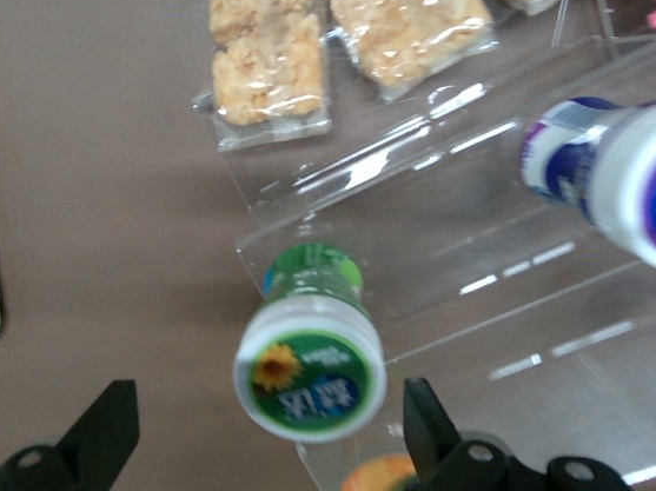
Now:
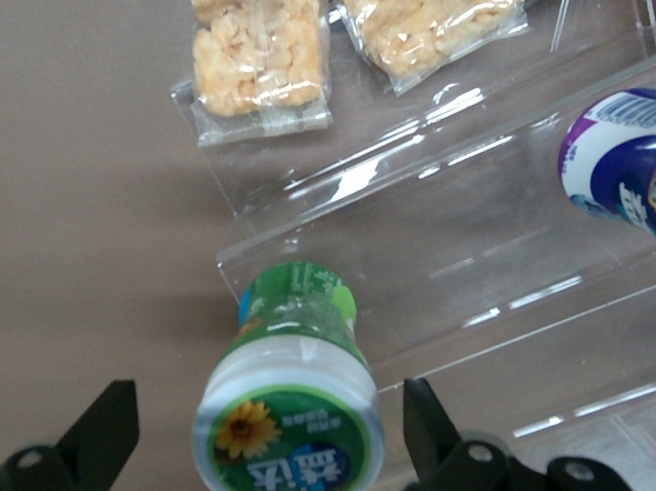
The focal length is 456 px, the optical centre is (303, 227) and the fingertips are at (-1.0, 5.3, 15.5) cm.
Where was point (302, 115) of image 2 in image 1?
[306, 123]
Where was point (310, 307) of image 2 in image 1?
[321, 275]
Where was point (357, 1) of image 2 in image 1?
[351, 23]
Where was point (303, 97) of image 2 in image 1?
[307, 107]
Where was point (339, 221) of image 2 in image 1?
[341, 212]
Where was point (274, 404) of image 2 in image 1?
[297, 346]
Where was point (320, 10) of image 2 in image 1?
[320, 32]
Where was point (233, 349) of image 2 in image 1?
[262, 308]
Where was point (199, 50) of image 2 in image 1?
[217, 69]
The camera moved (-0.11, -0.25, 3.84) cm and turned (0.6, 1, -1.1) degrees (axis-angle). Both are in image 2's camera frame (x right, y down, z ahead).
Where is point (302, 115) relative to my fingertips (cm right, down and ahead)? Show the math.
Same point in image 1: (306, 123)
Lens distortion: small
Without the rotation = (306, 123) rotated by (-0.6, -1, 1.1) degrees = (300, 128)
Disparity in y = 128 - 115 = 13 px
Pixels from centre = 128 - 227 = -99 px
Depth = (focal length × move down - pixels from centre × move ahead) / disparity = (456 × (-0.25) - (-99) × 3.84) / 13 = (-114 - (-380.16)) / 13 = 266.16 / 13 = 20.5 cm
Right of the camera = (x - centre x) × depth / focal length = (302 - 303) × 20.5 / 456 = 0.0 cm
Down from the camera = (y - centre y) × depth / focal length = (115 - 227) × 20.5 / 456 = -5.0 cm
Offset = (right, down, depth) - fingertips = (0.0, -5.0, 20.5) - (-1.0, 5.3, 15.5) = (1.0, -10.3, 5.0) cm
Between the fingers? no
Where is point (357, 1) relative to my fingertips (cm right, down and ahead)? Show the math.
Same point in image 1: (351, 23)
Lens distortion: small
Without the rotation = (351, 23) rotated by (-0.6, -1, 1.1) degrees = (347, 30)
Disparity in y = 30 - 1 = 29 px
Pixels from centre = 30 - 227 = -197 px
Depth = (focal length × move down - pixels from centre × move ahead) / disparity = (456 × (-0.25) - (-197) × 3.84) / 29 = (-114 - (-756.48)) / 29 = 642.48 / 29 = 22.2 cm
Right of the camera ≈ 2.7 cm
Down from the camera ≈ -11.2 cm
Offset = (right, down, depth) - fingertips = (2.7, -11.2, 22.2) - (-1.0, 5.3, 15.5) = (3.7, -16.5, 6.7) cm
Between the fingers? no
